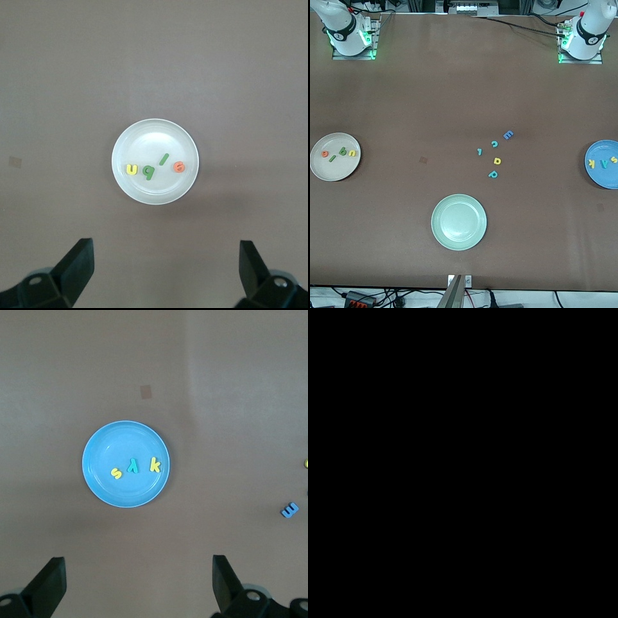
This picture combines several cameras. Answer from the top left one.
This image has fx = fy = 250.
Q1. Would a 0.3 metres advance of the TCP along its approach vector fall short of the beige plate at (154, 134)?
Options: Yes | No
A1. Yes

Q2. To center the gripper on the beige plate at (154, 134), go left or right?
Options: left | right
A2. left

